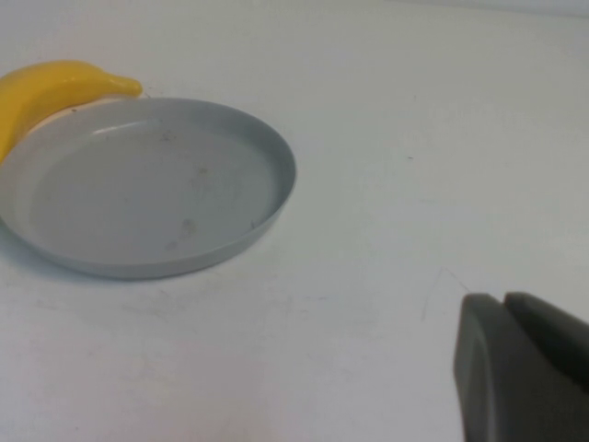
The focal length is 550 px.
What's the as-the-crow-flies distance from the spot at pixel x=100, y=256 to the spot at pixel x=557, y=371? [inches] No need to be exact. ~11 in.
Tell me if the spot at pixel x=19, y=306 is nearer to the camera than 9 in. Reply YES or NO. NO.
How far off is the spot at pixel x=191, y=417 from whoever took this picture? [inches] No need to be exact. ~10 in.
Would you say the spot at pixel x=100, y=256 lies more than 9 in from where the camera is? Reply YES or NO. YES.
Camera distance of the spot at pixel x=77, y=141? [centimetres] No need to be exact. ~39 cm.
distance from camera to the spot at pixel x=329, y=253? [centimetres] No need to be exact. ~33 cm.
